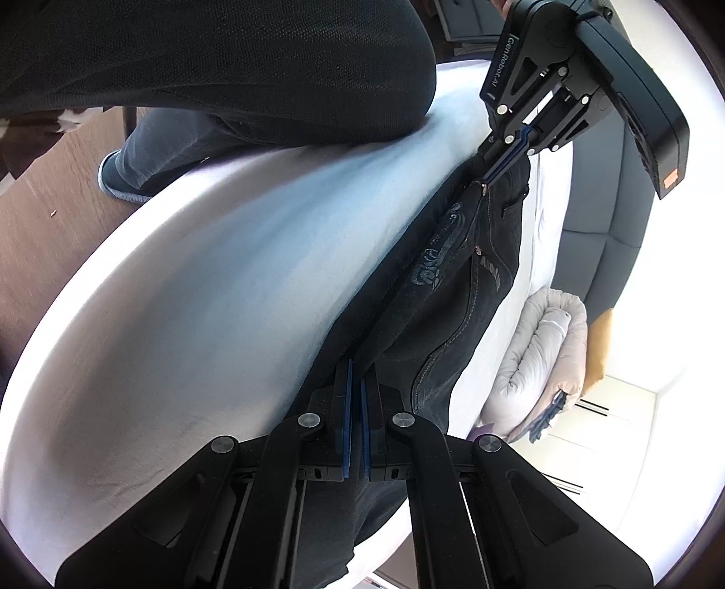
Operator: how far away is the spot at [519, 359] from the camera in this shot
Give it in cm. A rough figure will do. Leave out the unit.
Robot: 93
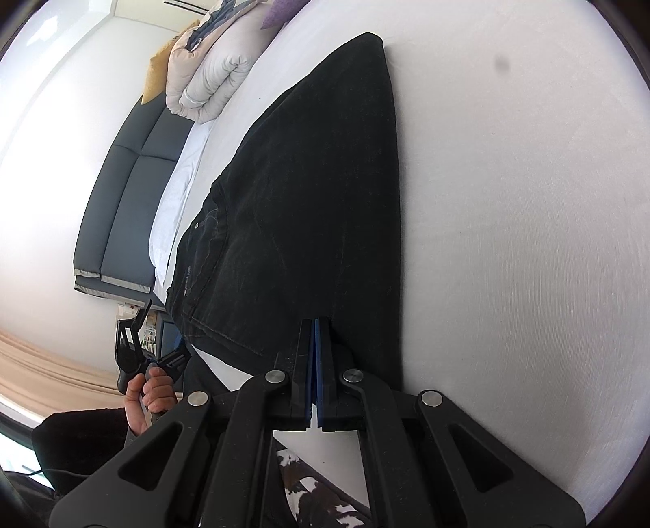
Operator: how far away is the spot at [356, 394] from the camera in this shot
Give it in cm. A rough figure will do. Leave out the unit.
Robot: 7
